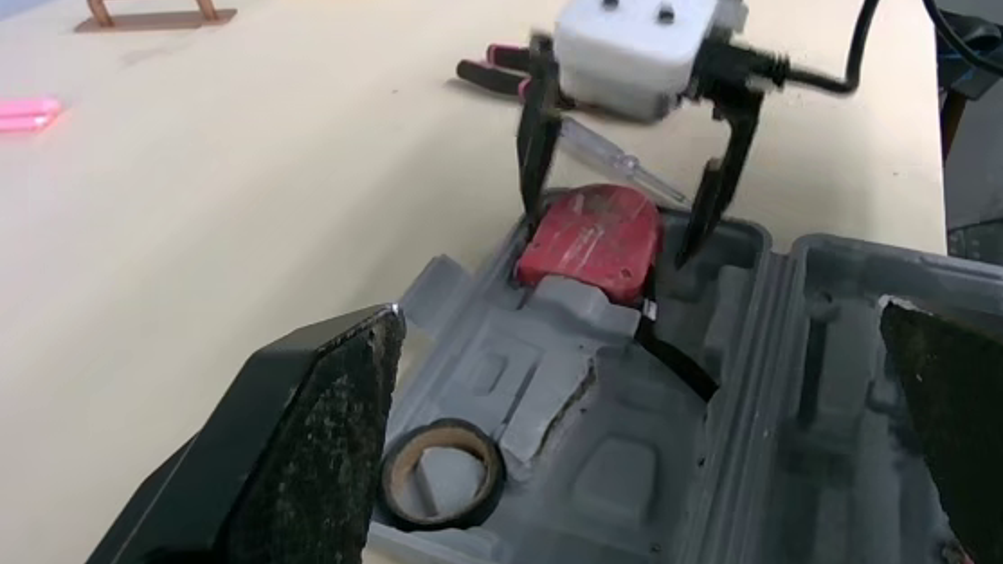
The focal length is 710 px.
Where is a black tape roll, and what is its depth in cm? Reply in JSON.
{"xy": [454, 433], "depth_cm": 26.0}
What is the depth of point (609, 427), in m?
0.264
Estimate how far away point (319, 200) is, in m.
0.400
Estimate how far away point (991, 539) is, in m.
0.077
